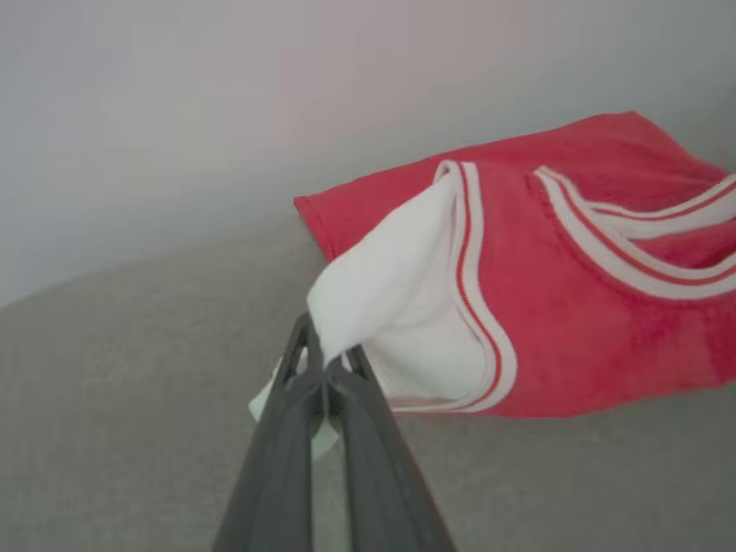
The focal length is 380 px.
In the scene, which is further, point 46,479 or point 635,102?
point 635,102

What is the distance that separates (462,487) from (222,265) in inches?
9.13

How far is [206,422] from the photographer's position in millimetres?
232

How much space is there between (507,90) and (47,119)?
409 millimetres

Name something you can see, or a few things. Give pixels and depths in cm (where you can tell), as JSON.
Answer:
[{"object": "pale wall", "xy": [143, 115], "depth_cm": 28.8}, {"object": "red jersey", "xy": [602, 321]}]

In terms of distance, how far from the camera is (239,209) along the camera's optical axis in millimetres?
392

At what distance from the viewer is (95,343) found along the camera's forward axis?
0.261 metres

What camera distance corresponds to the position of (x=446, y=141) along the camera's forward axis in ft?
1.306

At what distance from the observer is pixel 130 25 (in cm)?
23.5

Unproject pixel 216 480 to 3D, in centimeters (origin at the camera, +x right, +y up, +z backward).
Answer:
(-8.9, -12.1, -21.4)

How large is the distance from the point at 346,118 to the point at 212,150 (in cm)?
12.7

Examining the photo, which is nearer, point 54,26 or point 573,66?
point 54,26

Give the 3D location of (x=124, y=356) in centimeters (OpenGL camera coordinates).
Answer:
(-17.8, -6.0, -25.6)

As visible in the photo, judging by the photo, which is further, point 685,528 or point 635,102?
point 635,102

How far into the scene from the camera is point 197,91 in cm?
28.5

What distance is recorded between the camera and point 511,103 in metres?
0.384

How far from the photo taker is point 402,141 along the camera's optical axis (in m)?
0.383

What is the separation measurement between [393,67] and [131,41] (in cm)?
20.6
